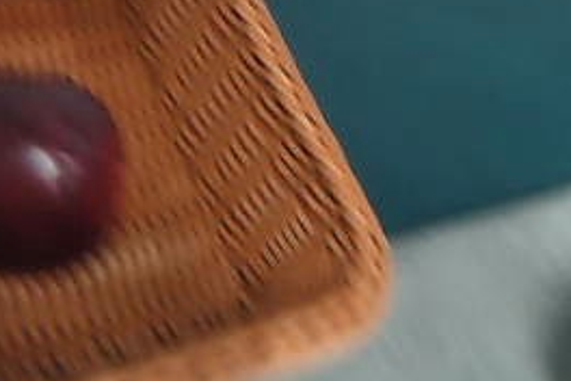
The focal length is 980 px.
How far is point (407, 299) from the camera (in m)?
0.408
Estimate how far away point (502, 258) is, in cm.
43.4
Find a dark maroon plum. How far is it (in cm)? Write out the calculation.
Position in the image: (20, 161)
Edge pixels: (19, 76), (19, 269)
Apparent size = 269 - 76 = 193 px
Physical size: about 6.1 cm
Depth = focal length * physical size / apparent size = 980 * 6.1 / 193 = 31.0 cm
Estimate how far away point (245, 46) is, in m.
0.362
